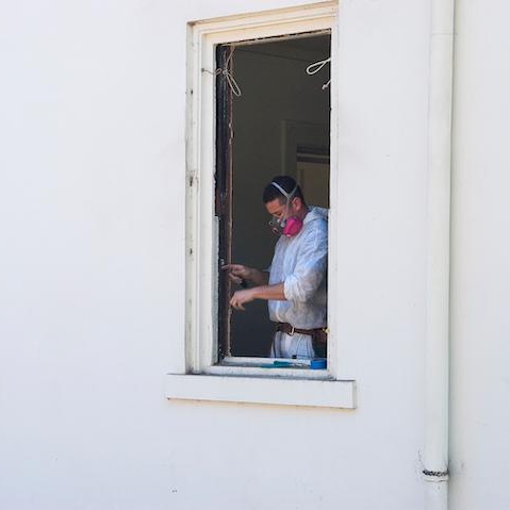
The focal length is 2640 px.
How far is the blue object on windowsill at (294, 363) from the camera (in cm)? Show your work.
Edge pixels: (262, 365), (326, 365)
Real size ≈ 33.0 cm
Size in the image = 326 − 262 = 64 px
Distance from the camera = focal length × real size ÷ size in the image = 2640 × 33.0 ÷ 64 = 1361.2 cm
